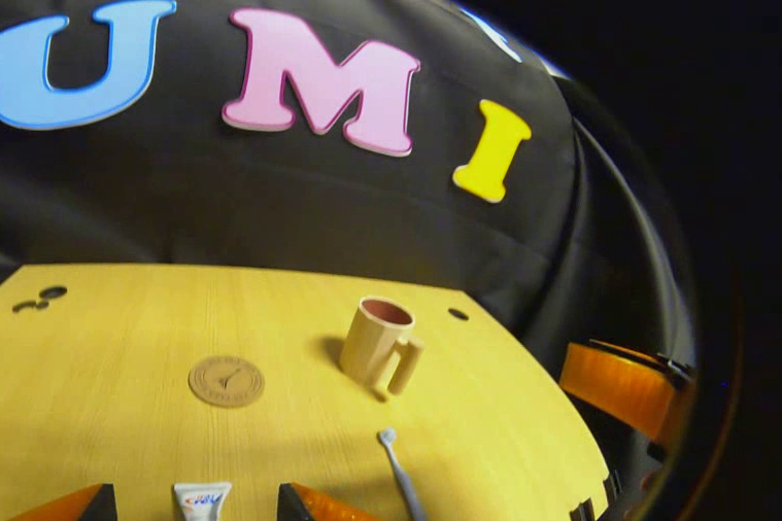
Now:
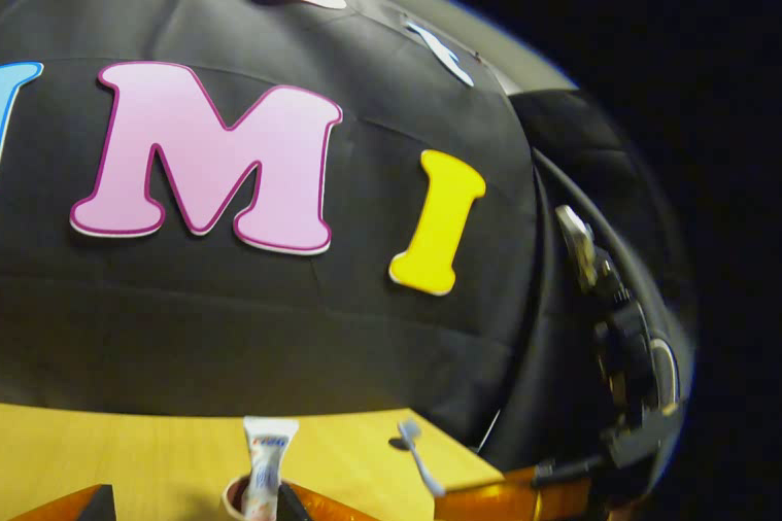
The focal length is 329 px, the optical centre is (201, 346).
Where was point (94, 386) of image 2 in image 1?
[223, 245]
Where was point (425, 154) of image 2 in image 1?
[483, 102]
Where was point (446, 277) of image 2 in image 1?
[498, 190]
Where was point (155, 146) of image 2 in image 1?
[285, 71]
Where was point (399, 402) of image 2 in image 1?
[456, 284]
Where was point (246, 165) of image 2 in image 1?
[352, 91]
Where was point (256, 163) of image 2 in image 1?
[359, 90]
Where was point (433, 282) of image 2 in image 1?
[487, 191]
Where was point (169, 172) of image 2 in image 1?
[296, 89]
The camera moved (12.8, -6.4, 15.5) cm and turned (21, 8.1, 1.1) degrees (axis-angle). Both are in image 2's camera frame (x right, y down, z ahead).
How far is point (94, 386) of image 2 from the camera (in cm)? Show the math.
Match in image 1: (223, 245)
Lens distortion: too large to triangulate
Depth ≈ 53.0 cm
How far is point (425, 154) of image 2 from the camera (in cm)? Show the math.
Match in image 1: (483, 102)
Lens distortion: too large to triangulate
Depth ≈ 37.9 cm
